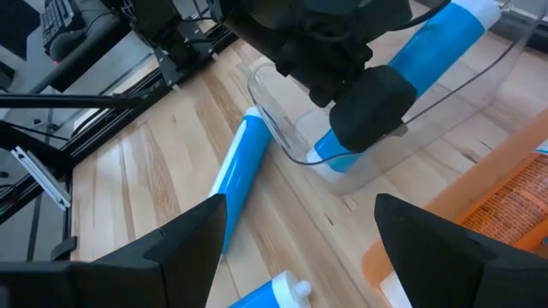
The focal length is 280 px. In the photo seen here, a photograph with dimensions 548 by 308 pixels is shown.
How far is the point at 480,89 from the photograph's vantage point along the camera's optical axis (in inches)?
12.83

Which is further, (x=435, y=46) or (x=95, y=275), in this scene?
(x=435, y=46)

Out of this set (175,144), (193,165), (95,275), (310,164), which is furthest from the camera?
(175,144)

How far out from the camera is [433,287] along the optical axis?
0.073m

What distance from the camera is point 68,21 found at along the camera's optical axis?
0.873 m

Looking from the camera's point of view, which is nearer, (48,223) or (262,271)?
(262,271)

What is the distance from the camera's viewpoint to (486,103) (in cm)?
31.5

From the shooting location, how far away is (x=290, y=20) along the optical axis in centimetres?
17.6

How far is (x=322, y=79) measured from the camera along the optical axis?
0.245m

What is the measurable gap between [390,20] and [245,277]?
1.010 ft

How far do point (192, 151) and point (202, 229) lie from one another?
425 millimetres

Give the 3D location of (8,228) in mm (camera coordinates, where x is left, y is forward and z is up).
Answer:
(607, 627, -165)

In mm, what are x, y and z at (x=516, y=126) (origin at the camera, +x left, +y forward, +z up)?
(-257, 291, 31)

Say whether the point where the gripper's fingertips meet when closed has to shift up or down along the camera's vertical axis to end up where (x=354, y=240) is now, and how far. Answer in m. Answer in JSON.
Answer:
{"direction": "down", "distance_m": 0.075}

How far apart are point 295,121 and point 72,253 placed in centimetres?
45.9

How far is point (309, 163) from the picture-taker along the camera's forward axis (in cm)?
30.4

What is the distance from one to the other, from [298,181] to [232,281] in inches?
5.88

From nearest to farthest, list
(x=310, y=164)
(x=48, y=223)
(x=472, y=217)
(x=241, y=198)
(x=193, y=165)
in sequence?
(x=472, y=217)
(x=310, y=164)
(x=241, y=198)
(x=193, y=165)
(x=48, y=223)

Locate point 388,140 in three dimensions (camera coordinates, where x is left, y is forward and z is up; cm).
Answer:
(-14.1, 34.4, 1.8)

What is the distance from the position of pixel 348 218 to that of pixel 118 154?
0.493 m

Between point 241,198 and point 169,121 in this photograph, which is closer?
point 241,198

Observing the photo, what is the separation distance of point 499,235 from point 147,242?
243mm

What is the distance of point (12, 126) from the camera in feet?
1.765

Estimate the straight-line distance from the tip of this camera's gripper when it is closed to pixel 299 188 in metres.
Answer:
0.257

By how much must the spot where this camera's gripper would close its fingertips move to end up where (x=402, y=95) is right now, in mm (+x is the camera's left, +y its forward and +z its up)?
(-79, 84, 60)

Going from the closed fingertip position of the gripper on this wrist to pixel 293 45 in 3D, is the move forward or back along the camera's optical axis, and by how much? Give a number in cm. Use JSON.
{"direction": "forward", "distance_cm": 11.7}

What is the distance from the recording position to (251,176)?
1.221 ft
